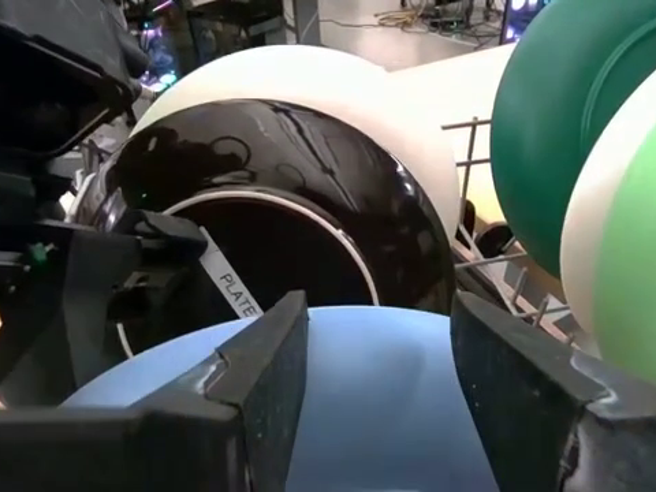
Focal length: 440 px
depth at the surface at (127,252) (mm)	151
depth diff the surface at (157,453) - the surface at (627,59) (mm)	-181
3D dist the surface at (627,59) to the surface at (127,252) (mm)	250
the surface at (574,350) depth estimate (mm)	72
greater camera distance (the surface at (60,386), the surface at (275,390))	surface at (60,386)
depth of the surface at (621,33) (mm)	219
